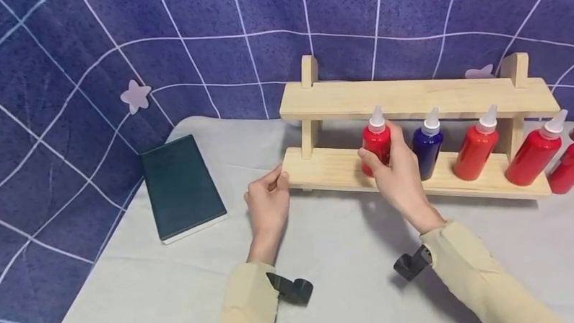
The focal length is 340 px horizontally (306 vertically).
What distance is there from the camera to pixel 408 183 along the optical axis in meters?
0.401

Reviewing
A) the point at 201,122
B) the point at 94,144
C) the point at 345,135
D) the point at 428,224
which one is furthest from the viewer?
the point at 201,122

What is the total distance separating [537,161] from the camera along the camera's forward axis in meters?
0.416

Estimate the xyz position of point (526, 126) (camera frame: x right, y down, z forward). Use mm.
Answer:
(359, -57, 478)

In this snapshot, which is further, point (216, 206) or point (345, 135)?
point (345, 135)

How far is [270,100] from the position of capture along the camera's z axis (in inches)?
26.56

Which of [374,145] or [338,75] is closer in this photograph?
[374,145]

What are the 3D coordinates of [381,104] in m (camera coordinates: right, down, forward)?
(0.141, -0.095, 0.500)

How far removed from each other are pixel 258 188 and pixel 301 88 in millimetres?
188

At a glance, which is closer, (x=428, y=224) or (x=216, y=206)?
(x=428, y=224)

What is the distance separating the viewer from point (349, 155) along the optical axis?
54.6 centimetres

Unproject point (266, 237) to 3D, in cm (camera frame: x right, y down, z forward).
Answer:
(-2.5, 10.7, 44.7)

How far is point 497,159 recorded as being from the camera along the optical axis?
498mm

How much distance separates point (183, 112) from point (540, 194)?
666mm

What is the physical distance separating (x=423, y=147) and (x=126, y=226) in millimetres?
480

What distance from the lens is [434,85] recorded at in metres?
0.498

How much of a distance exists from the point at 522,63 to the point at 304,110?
0.330m

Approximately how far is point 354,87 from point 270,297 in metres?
0.348

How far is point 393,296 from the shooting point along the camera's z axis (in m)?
0.447

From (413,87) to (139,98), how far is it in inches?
18.98

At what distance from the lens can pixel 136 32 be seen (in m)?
0.566

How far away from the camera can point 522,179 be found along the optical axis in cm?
45.1

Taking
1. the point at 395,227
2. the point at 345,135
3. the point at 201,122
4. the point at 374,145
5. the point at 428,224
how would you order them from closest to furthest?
the point at 428,224 < the point at 374,145 < the point at 395,227 < the point at 345,135 < the point at 201,122
